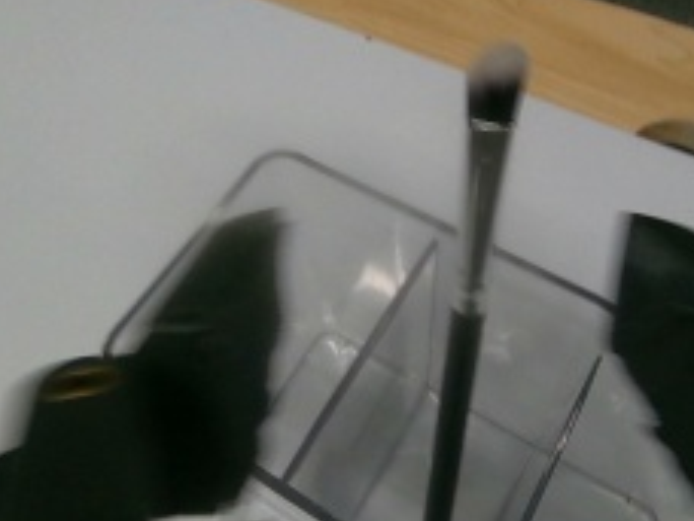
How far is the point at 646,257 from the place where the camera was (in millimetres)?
86

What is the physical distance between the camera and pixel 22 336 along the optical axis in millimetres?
248

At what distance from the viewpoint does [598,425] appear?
210 mm

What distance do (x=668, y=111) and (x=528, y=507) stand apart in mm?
199

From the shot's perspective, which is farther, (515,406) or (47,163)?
(47,163)

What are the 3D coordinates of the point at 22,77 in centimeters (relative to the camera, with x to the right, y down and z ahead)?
(-15.1, -8.5, 31.2)

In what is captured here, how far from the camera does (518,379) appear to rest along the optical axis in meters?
0.211

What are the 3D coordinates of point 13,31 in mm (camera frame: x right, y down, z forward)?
(-164, -113, 329)

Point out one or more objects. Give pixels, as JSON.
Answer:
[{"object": "organizer", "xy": [348, 181]}, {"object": "brush", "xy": [464, 309]}]

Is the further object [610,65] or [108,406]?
[610,65]

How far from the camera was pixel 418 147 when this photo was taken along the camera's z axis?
0.896 feet

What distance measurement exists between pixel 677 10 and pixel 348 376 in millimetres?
1252

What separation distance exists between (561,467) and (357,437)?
65 mm

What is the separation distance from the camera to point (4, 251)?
0.873ft

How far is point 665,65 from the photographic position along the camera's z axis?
31.1 centimetres

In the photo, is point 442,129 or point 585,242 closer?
point 585,242

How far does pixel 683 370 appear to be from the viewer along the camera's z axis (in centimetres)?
7.7

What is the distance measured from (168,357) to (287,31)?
10.63 inches
